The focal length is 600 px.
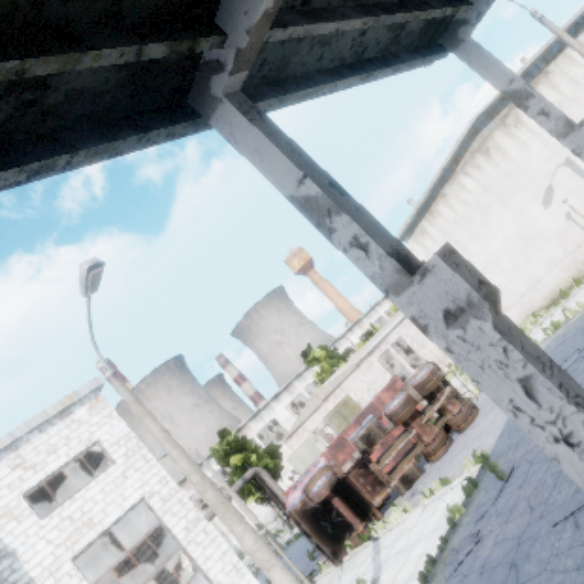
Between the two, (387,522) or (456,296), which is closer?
(456,296)

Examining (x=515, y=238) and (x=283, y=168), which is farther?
(x=515, y=238)

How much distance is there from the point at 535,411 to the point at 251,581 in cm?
1908

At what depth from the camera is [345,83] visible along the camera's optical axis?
344 inches

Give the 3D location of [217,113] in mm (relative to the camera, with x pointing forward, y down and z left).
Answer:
(6257, -1917, 778)

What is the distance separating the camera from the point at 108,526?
21.3 m

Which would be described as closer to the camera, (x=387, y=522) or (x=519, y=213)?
(x=387, y=522)

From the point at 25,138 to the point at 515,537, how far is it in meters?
12.3

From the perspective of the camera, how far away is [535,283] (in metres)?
29.8

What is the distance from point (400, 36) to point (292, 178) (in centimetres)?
530

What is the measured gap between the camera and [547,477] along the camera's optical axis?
14.0 meters

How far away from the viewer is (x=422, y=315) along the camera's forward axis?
5790 millimetres

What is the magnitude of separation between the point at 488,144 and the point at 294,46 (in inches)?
912

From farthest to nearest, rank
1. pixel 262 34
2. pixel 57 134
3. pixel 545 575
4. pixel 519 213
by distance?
pixel 519 213, pixel 545 575, pixel 262 34, pixel 57 134

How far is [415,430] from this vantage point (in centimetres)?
2522

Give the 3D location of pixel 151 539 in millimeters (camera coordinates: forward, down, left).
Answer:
(25199, 9241, 5264)

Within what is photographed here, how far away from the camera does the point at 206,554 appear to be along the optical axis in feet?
72.4

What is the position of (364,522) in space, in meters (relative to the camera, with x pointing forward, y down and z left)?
(25.00, 8.79, -2.95)

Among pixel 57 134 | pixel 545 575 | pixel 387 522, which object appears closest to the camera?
pixel 57 134

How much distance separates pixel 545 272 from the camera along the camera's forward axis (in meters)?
29.3

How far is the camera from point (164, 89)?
6.12 m

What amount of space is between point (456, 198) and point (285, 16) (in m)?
25.4

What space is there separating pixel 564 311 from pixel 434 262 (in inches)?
836
